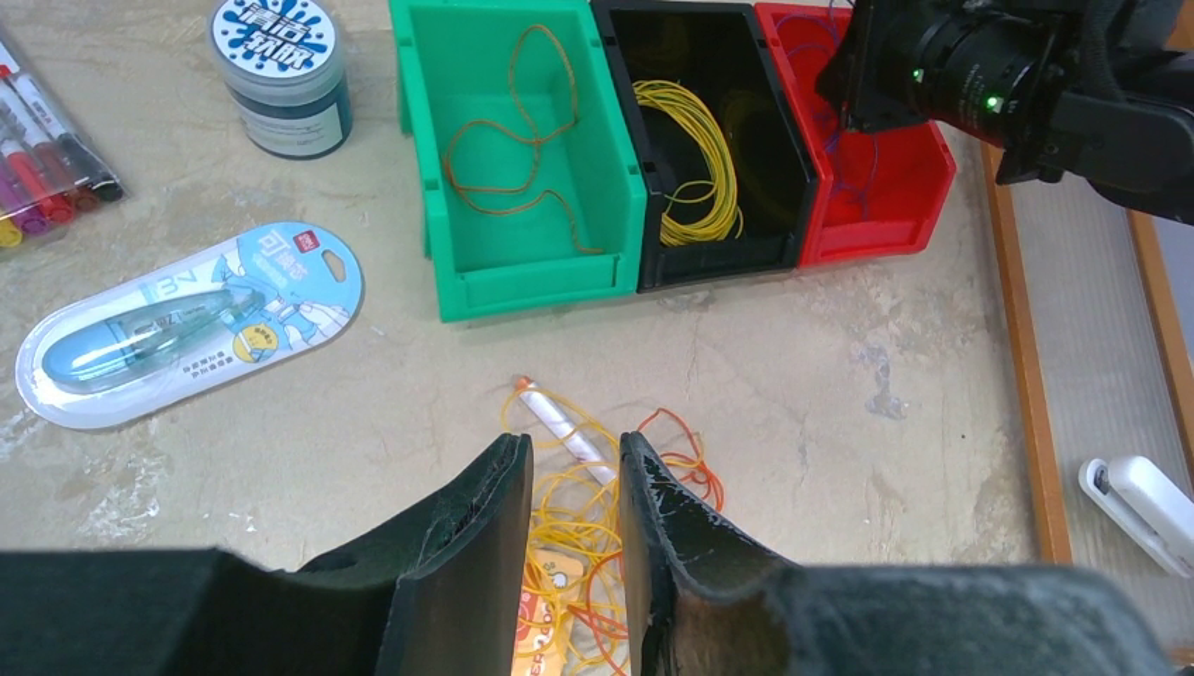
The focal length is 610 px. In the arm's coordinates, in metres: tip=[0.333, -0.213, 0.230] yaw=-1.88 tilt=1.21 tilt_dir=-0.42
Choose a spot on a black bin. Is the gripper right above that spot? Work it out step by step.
Black bin: pixel (690, 42)
Going straight down, the gripper lands at: (486, 520)
Error right in the image ≈ 0.113 m
Error up in the image ≈ 0.322 m
Image right, in the arm's axes = (cos(yaw), sin(yaw)) = (cos(-1.88), sin(-1.88)) = (-0.304, -0.953)
Image up, in the arm's axes = (-sin(yaw), cos(yaw)) = (0.953, -0.304)
Move = error right * image right + error up * image up = 0.113 * (-0.304, -0.953) + 0.322 * (0.953, -0.304) = (0.273, -0.206) m
Target = tip + move = (0.333, -0.213) + (0.273, -0.206) = (0.606, -0.419) m
Distance to move = sqrt(0.273^2 + (-0.206)^2) = 0.342 m
Lined up (within 0.02 m)? 0.342 >= 0.02, so no
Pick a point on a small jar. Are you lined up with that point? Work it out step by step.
Small jar: pixel (279, 55)
Going straight down, the gripper lands at: (486, 520)
Error right in the image ≈ -0.132 m
Error up in the image ≈ 0.226 m
Image right, in the arm's axes = (cos(yaw), sin(yaw)) = (cos(-1.88), sin(-1.88)) = (-0.304, -0.953)
Image up, in the arm's axes = (-sin(yaw), cos(yaw)) = (0.953, -0.304)
Move = error right * image right + error up * image up = -0.132 * (-0.304, -0.953) + 0.226 * (0.953, -0.304) = (0.256, 0.057) m
Target = tip + move = (0.333, -0.213) + (0.256, 0.057) = (0.589, -0.156) m
Distance to move = sqrt(0.256^2 + 0.057^2) = 0.262 m
Lined up (within 0.02 m)? 0.262 >= 0.02, so no
